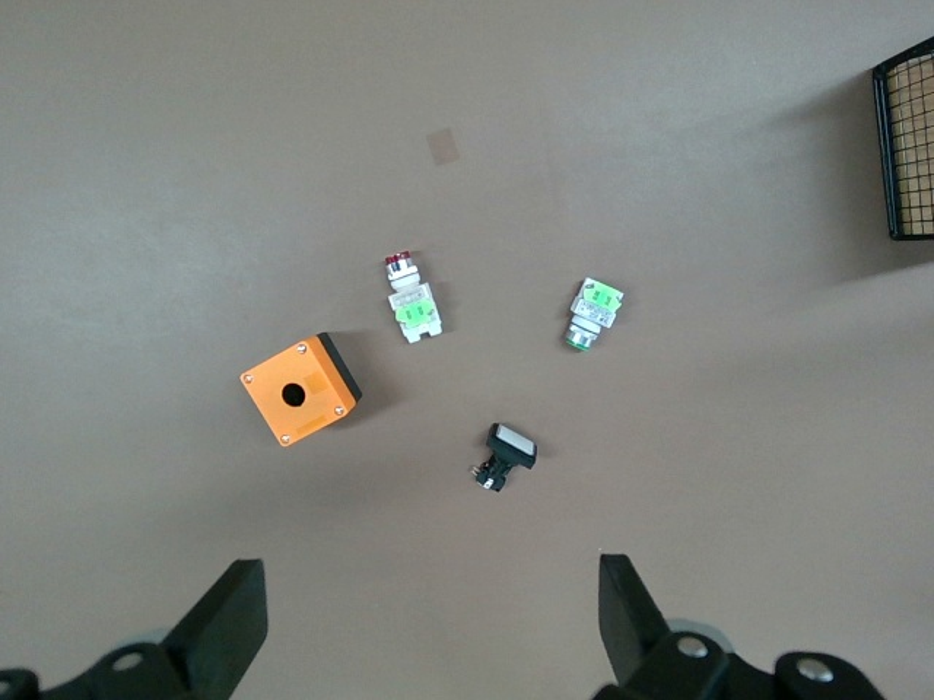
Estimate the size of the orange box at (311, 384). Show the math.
Actual size ≈ 8.6 cm
Opposite edges: (262, 412), (344, 366)
Size in the image = √((344 - 262)² + (412 - 366)²) = 94 px
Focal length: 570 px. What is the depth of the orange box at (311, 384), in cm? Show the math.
Depth = focal length × actual size / size in the image = 570 × 8.6 / 94 = 52.1 cm
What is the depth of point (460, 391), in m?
0.56
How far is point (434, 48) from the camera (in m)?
0.51
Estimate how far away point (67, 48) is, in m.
0.52
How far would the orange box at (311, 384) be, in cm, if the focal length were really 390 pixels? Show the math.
Depth = focal length × actual size / size in the image = 390 × 8.6 / 94 = 35.7 cm
